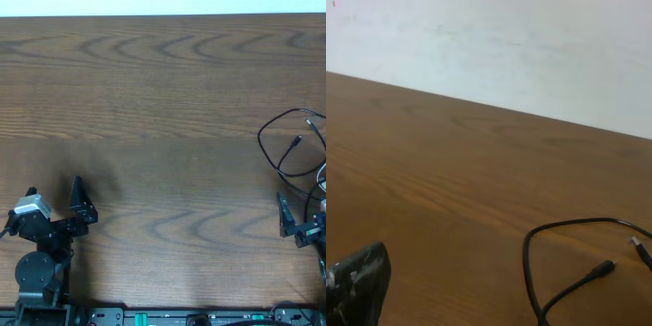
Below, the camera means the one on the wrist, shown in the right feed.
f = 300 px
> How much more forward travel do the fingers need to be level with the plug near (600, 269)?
15.8 cm
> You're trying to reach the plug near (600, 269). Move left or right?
Right
